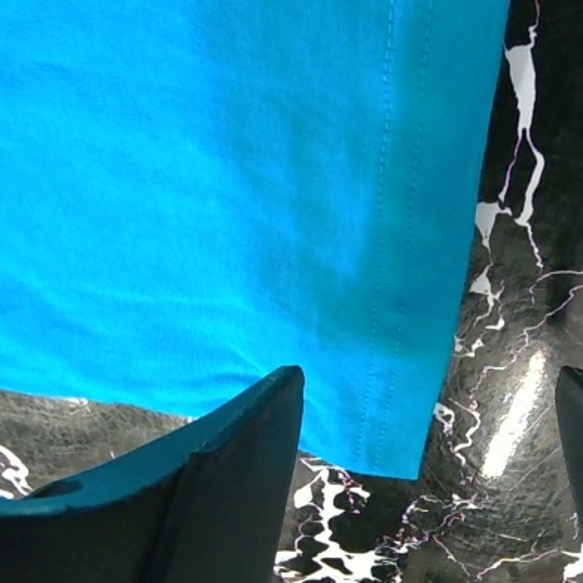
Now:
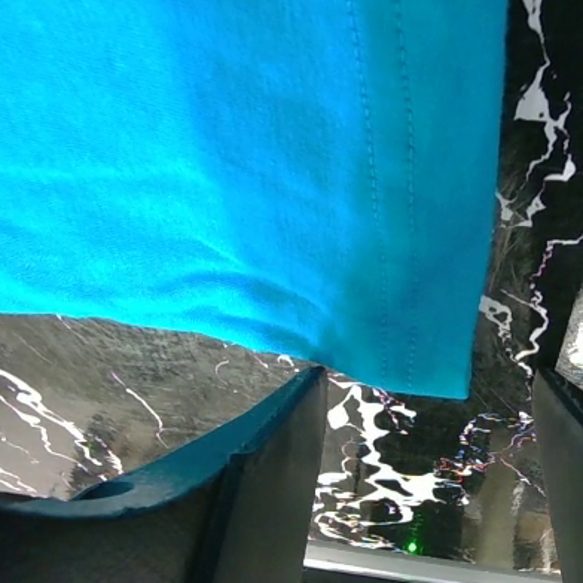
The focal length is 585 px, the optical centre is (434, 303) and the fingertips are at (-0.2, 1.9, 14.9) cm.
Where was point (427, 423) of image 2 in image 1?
[378, 503]
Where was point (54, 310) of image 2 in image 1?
[91, 395]
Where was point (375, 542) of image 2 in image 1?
out of view
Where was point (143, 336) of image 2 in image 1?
[154, 421]
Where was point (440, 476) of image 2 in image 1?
[380, 554]
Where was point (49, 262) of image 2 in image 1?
[107, 358]
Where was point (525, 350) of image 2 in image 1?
[462, 443]
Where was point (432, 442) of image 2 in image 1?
[378, 521]
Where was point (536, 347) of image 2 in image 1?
[469, 441]
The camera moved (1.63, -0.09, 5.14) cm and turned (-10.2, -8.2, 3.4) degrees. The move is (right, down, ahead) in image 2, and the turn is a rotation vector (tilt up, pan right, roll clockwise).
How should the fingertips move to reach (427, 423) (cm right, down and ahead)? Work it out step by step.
In image 1: (378, 503)
Lens distortion: small
Corrected for the turn = (378, 503) rotated by (10.2, 8.2, -3.4) degrees = (471, 392)
Shift in x = 471 - 427 = 44 px
Pixels from centre = 471 - 434 = 37 px
Depth = (focal length × move right - pixels from centre × move ahead) / shift = (585 × 1.63 - 37 × 5.14) / 44 = (953.55 - 190.18) / 44 = 763.37 / 44 = 17.3 cm
Right of the camera = (x - centre x) × depth / focal length = (427 - 434) × 17.3 / 585 = -0.2 cm
Down from the camera = (y - centre y) × depth / focal length = (423 - 303) × 17.3 / 585 = 3.5 cm
Offset = (right, down, depth) - fingertips = (-0.2, 3.5, 17.3) - (-0.2, 1.9, 14.9) = (0.0, 1.6, 2.4) cm
Would the fingertips close on that exact spot? no
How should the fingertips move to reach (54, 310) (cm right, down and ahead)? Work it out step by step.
In image 1: (91, 395)
Lens distortion: small
Corrected for the turn = (91, 395) rotated by (10.2, 8.2, -3.4) degrees = (202, 304)
Shift in x = 202 - 54 = 148 px
Pixels from centre = 202 - 434 = -232 px
Depth = (focal length × move right - pixels from centre × move ahead) / shift = (585 × 1.63 - (-232) × 5.14) / 148 = (953.55 - (-1192.48)) / 148 = 2146.03 / 148 = 14.5 cm
Right of the camera ≈ -9.6 cm
Down from the camera ≈ 0.2 cm
Offset = (right, down, depth) - fingertips = (-9.6, 0.2, 14.5) - (-0.2, 1.9, 14.9) = (-9.4, -1.7, -0.4) cm
Would the fingertips close on that exact spot? no
